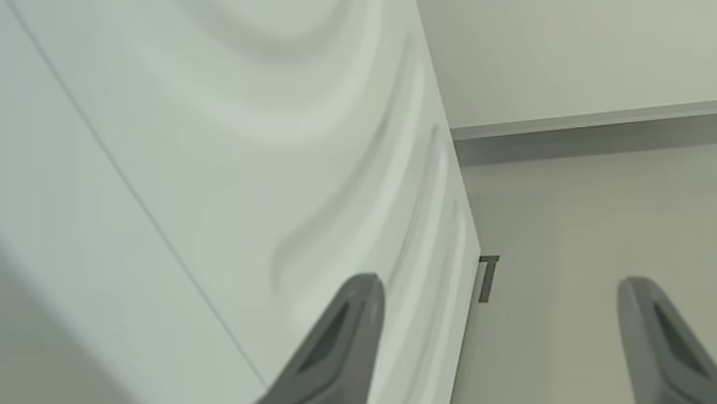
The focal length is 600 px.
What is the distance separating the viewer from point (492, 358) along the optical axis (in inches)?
23.86

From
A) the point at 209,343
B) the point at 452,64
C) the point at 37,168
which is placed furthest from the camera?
the point at 452,64

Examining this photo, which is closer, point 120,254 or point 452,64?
point 120,254

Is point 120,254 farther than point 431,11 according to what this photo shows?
No

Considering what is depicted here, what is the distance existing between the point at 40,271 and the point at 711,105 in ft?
2.525

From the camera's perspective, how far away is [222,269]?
279mm

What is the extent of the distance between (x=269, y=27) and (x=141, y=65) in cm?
10.0

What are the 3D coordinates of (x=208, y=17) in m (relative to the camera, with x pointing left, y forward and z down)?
(0.065, 0.289, -0.082)

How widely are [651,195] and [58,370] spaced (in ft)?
2.299

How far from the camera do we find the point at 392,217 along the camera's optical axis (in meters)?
0.465

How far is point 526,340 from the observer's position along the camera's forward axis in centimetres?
60.8

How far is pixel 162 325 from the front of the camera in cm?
24.6

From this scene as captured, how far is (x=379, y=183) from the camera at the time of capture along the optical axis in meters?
0.448

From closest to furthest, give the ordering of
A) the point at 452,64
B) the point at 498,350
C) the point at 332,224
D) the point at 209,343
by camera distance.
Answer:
the point at 209,343
the point at 332,224
the point at 498,350
the point at 452,64

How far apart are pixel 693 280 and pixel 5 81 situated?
62.0 cm

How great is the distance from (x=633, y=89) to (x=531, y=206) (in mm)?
201

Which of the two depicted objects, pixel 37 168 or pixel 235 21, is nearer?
pixel 37 168

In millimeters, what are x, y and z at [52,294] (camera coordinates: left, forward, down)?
(95, 208, 29)

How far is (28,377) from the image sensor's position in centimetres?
23.7

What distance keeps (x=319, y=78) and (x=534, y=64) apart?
0.456 metres

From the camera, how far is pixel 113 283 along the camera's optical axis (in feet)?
0.747

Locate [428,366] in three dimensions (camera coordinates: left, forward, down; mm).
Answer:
(-60, 515, 142)

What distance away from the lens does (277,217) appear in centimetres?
32.3
